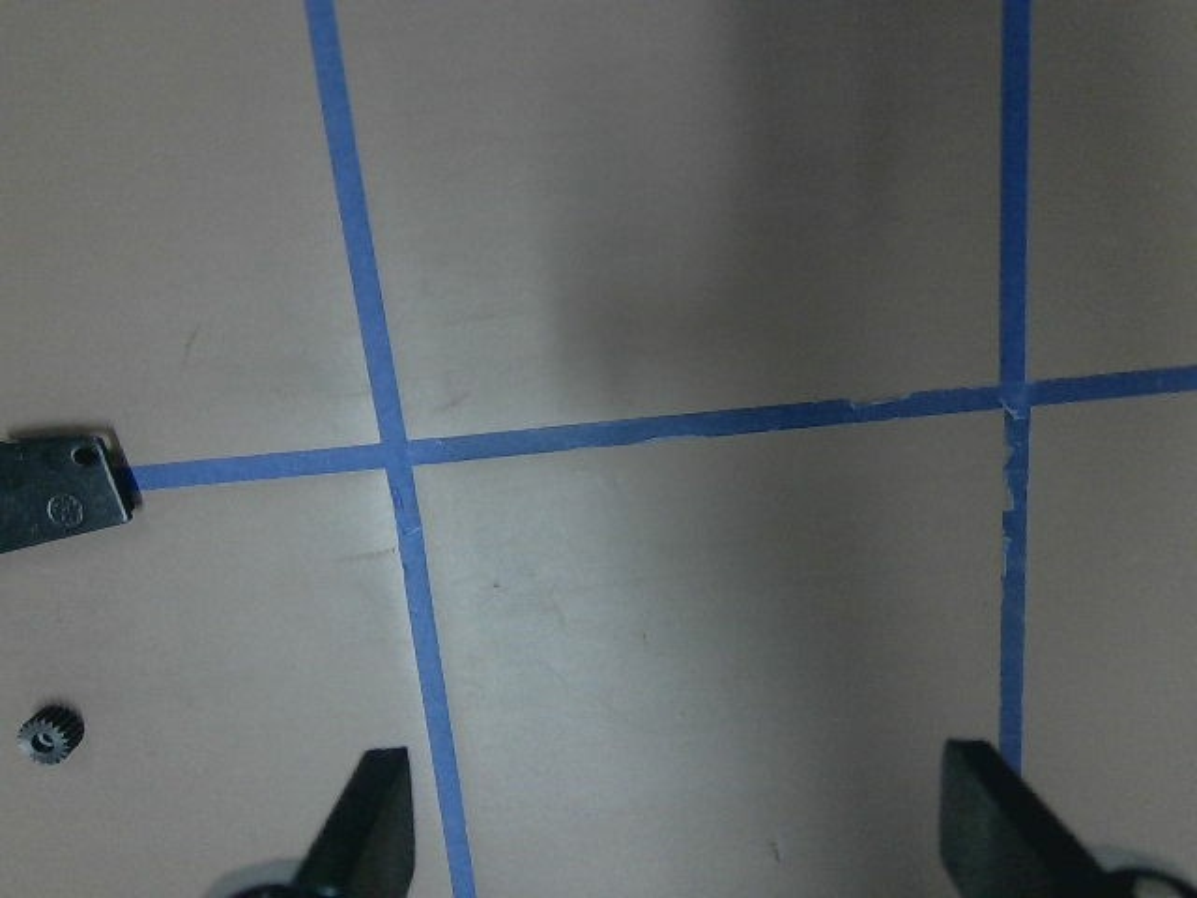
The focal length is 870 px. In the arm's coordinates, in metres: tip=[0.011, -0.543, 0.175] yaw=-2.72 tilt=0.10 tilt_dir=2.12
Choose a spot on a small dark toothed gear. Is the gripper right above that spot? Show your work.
Small dark toothed gear: at (51, 734)
Spot straight below the gripper: (632, 499)
Gap right in the image ≈ -0.240 m
Gap up in the image ≈ -0.092 m
Image right, in the arm's axes = (cos(yaw), sin(yaw)) = (cos(-2.72), sin(-2.72)) = (-0.912, -0.409)
Image up, in the arm's axes = (-sin(yaw), cos(yaw)) = (0.409, -0.912)
Move = gap right · image right + gap up · image up = -0.240 · (-0.912, -0.409) + (-0.092) · (0.409, -0.912) = (0.181, 0.182) m
New position = tip + move = (0.011, -0.543) + (0.181, 0.182) = (0.192, -0.361) m
Length of the move = √(0.181² + 0.182²) = 0.257 m
Lined up (within 0.02 m)? 0.257 ≥ 0.02, so no
